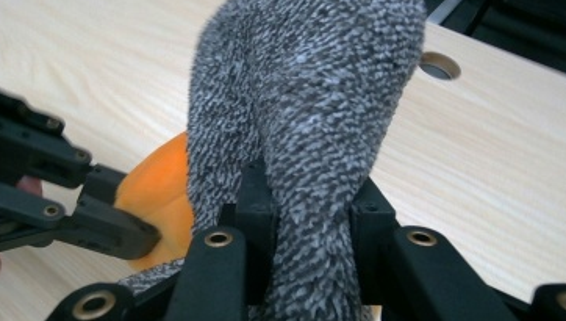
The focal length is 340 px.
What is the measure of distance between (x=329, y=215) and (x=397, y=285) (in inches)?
0.78

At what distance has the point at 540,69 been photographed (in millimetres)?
414

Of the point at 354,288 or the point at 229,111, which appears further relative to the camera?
the point at 229,111

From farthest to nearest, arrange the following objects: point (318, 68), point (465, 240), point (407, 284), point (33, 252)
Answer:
point (465, 240), point (33, 252), point (318, 68), point (407, 284)

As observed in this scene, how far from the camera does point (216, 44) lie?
101 millimetres

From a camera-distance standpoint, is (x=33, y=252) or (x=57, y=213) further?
(x=33, y=252)

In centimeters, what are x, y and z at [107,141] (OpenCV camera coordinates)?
(-14.6, -1.6, 27.5)

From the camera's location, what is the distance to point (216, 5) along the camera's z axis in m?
0.413

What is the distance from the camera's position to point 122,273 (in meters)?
0.215

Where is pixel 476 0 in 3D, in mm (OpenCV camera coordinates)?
(903, -748, 1622)

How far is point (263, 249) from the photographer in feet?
0.249

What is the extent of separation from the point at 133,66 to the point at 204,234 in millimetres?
310

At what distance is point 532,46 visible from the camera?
1.176 meters

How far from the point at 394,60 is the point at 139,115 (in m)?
0.260

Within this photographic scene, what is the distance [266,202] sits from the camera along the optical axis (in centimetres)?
7.9

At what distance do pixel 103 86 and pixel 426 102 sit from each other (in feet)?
1.035

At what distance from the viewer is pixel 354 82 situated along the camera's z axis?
0.277ft

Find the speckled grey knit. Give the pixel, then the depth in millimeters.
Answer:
[305,93], 85 millimeters
